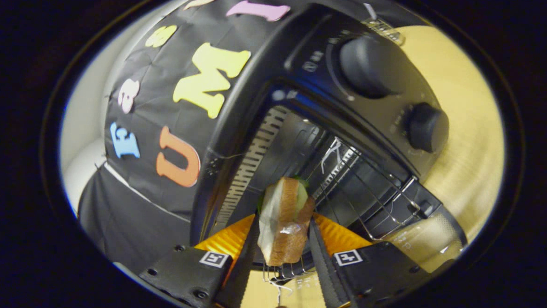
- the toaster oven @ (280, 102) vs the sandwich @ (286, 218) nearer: The toaster oven
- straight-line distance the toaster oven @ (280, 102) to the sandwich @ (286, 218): 10 cm
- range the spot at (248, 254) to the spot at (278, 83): 11 cm
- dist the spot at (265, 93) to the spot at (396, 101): 8 cm
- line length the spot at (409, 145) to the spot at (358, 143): 5 cm
